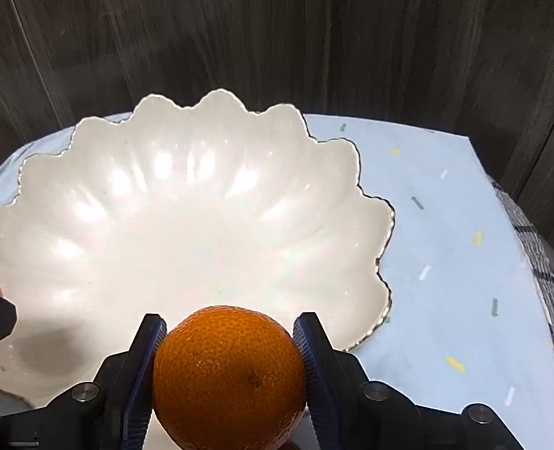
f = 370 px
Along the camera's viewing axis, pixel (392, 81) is 47 centimetres out.
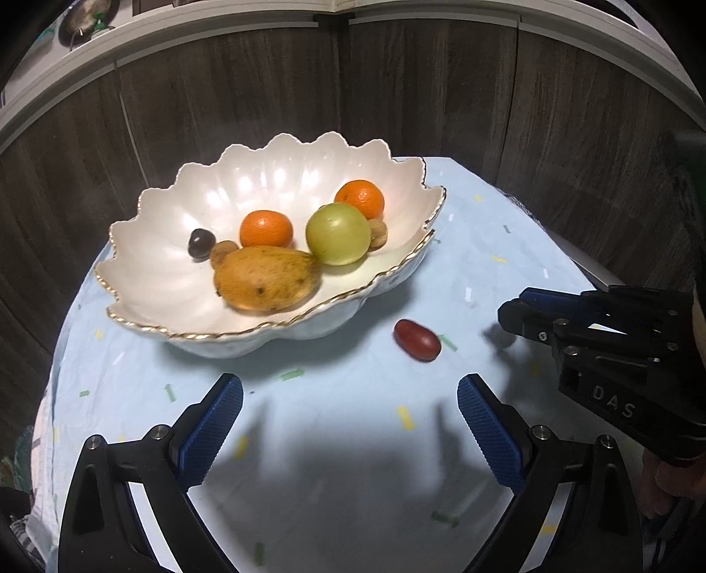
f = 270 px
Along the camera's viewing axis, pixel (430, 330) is 16 centimetres out.
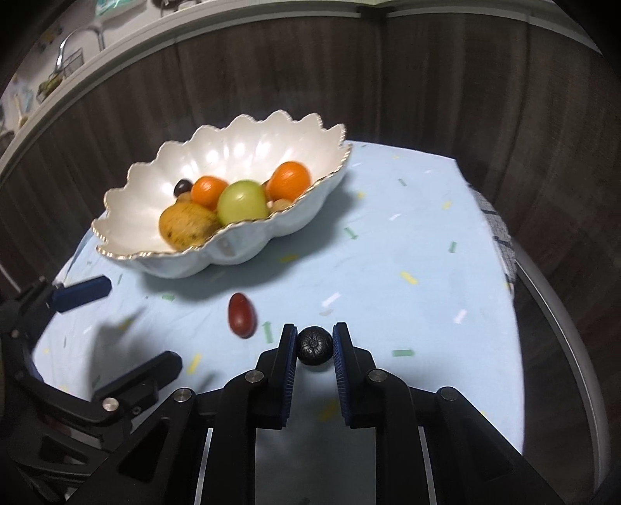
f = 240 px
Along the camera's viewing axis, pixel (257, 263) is 20 centimetres out.
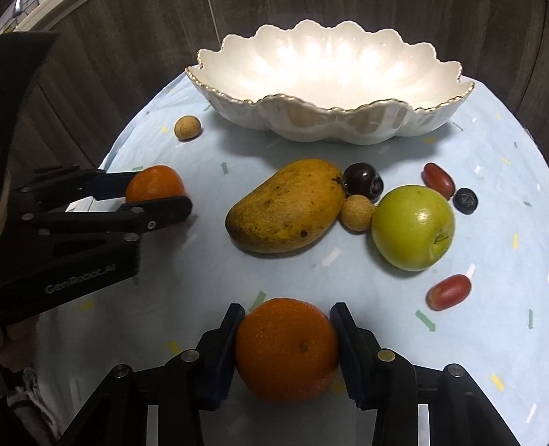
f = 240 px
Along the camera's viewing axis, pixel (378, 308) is 12 centimetres out.
